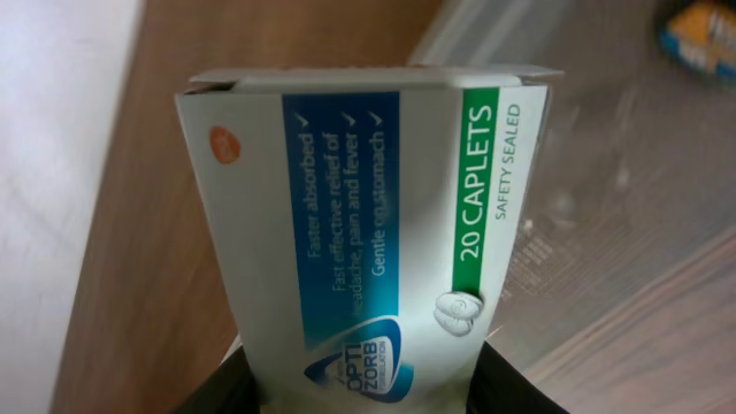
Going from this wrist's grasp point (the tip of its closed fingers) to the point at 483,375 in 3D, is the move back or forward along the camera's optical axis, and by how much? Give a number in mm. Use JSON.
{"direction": "back", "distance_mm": 28}

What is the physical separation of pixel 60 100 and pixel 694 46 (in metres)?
0.428

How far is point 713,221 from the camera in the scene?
0.521 ft

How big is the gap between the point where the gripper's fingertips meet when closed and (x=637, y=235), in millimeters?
150

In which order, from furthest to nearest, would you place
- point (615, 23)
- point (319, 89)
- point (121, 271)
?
point (121, 271) → point (615, 23) → point (319, 89)

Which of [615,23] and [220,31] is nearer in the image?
[615,23]

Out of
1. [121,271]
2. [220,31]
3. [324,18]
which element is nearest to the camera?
[324,18]

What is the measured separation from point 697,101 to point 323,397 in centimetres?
18.4

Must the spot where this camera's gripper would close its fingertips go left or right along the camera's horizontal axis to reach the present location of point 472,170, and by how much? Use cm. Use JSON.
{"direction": "right", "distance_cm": 1.6}

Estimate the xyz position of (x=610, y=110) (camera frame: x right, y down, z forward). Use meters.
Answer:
(0.109, -0.044, 0.167)

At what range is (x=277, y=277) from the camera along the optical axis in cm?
6.2

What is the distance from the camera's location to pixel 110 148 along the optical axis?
38.2 cm

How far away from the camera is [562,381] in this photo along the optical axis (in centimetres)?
20.6

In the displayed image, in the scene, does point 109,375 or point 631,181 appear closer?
point 631,181

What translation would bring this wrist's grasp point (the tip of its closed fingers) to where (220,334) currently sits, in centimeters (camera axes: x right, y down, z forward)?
(-14.2, 8.8, 26.2)

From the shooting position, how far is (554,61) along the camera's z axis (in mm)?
173

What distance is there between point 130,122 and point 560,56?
0.367 metres

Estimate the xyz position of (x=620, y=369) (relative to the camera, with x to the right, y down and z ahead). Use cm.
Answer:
(13.0, 8.3, 19.0)

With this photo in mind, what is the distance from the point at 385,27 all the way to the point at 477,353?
19.0 centimetres

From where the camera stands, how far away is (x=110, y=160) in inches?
15.22

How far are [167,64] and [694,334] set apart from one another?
1.286 feet

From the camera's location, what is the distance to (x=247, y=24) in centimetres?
25.8

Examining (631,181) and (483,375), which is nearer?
(483,375)

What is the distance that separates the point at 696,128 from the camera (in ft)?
0.507

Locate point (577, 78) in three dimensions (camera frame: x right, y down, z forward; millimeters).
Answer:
(96, -59, 170)

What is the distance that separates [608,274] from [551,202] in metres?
0.044

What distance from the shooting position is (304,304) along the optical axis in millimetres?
63
